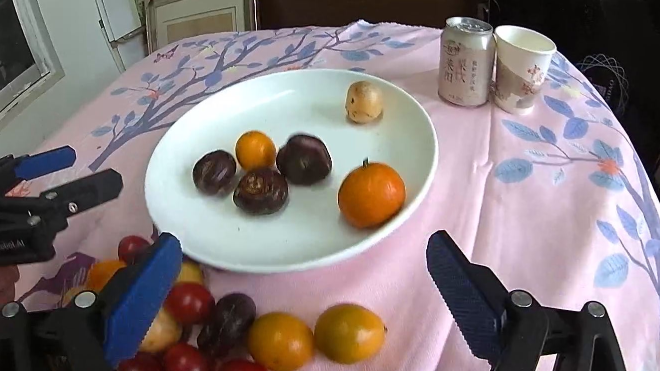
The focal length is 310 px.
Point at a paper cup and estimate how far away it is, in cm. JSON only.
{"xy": [524, 68], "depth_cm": 24.7}
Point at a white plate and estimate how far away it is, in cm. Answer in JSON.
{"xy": [293, 108], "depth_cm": 34.6}
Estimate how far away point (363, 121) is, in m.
0.300
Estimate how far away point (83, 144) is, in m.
0.383
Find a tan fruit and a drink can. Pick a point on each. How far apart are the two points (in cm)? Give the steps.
Tan fruit: pixel (364, 103), depth ~ 28.9 cm
Drink can: pixel (466, 61), depth ~ 28.2 cm
Offset in the image plane ~ 12.2 cm
Depth offset = 28.9 - 28.2 = 0.7 cm
Distance = sqrt(offset in the image plane**2 + depth offset**2) = sqrt(12.2**2 + 0.7**2) = 12.2 cm
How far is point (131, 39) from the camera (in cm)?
133.6
